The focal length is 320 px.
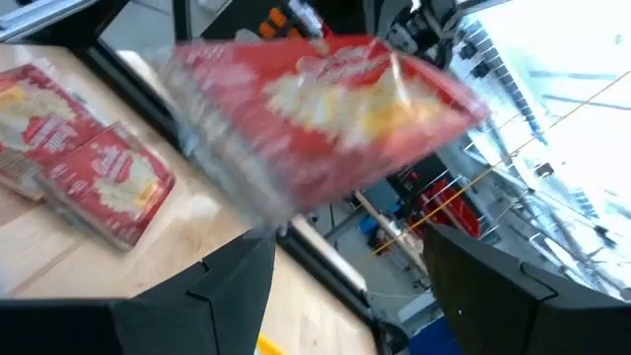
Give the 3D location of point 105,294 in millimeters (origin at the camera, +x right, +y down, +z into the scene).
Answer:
(-178, 97, 264)

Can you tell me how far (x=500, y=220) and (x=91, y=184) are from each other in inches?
216.17

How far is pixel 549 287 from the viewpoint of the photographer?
0.203 feet

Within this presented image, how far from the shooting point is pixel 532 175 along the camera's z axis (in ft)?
14.993

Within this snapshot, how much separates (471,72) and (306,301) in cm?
464.3

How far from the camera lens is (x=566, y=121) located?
153.55 inches

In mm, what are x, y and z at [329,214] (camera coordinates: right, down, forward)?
(154, 427, 3852)

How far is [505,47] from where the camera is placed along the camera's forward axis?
4019 mm

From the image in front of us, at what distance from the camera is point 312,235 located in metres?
0.695

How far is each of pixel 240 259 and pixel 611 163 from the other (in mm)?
4998

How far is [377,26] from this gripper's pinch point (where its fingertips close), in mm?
168

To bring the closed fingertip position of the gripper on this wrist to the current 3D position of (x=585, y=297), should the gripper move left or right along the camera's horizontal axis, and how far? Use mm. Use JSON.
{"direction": "right", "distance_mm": 39}

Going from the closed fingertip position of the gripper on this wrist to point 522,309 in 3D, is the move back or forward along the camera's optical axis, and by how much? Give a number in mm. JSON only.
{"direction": "back", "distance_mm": 48}

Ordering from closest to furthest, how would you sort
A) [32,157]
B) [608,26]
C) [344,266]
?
[32,157]
[344,266]
[608,26]

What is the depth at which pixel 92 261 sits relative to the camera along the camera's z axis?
274 mm

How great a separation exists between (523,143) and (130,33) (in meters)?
4.793

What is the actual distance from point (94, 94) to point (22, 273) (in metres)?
0.289

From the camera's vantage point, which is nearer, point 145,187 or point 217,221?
point 145,187

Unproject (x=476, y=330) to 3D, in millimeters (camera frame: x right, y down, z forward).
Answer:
(38, 37, 76)

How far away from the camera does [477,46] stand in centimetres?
415.1

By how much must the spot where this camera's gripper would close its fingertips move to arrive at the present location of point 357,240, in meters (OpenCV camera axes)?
(0.501, 0.755, 3.929)

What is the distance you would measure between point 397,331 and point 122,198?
56.4 cm

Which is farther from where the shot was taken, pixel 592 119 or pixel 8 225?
pixel 592 119

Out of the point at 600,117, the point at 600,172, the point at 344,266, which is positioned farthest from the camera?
the point at 600,172

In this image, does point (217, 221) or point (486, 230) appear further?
point (486, 230)

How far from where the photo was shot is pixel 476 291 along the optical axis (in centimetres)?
7.5

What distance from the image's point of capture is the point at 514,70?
414.6 centimetres
